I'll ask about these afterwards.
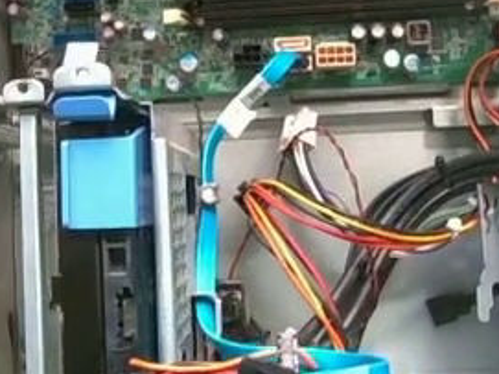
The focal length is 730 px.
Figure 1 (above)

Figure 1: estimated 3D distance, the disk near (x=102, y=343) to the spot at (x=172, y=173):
56 mm
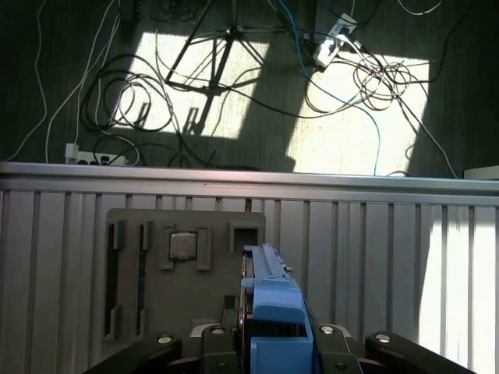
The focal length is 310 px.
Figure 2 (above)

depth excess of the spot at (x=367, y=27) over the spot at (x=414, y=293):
885 mm
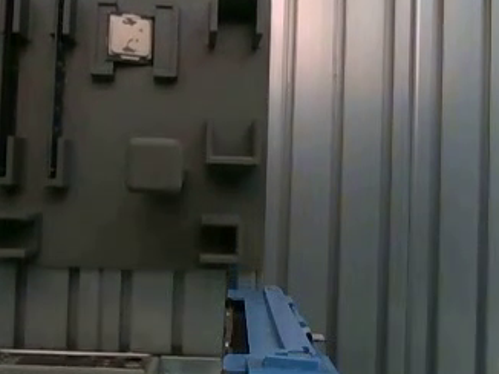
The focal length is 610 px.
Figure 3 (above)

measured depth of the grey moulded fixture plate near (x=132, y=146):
320 mm
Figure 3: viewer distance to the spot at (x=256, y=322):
163 mm
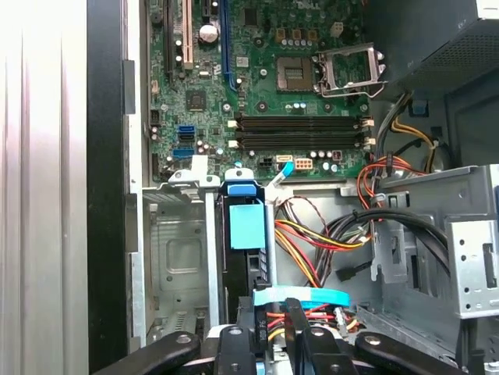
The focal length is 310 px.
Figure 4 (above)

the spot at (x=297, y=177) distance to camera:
339 mm
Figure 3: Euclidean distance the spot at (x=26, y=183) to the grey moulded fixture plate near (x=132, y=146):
167 mm
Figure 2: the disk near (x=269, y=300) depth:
112 mm
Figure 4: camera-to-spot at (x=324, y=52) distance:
347 mm
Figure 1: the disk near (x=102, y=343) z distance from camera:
216 mm
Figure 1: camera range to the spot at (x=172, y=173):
233 mm
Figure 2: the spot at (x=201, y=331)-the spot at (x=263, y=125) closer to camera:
the spot at (x=201, y=331)
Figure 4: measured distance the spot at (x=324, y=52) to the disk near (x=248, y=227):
256 mm
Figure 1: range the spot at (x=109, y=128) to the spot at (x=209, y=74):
141 mm
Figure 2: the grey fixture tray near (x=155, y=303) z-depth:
396 mm
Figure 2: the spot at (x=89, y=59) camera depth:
1253 mm
